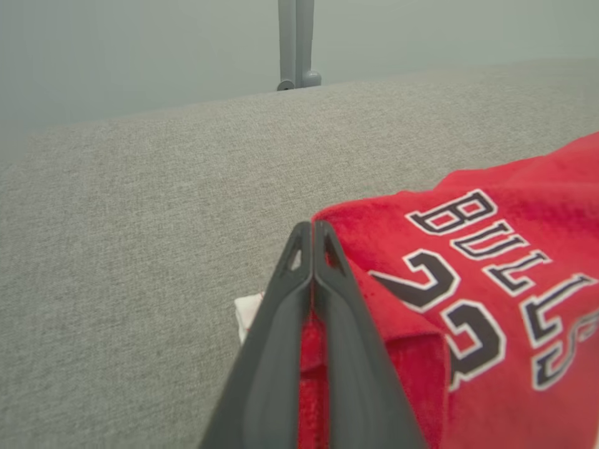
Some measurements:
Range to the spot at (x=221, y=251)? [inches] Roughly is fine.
6 in
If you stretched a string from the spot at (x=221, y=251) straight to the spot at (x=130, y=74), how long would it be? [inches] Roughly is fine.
19 in
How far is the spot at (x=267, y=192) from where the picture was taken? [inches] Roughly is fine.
7 in
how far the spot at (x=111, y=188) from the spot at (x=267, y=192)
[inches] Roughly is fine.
4 in
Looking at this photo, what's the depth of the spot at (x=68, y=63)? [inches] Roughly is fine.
17 in
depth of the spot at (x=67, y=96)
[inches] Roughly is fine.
19 in
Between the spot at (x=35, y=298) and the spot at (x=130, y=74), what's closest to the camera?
the spot at (x=35, y=298)
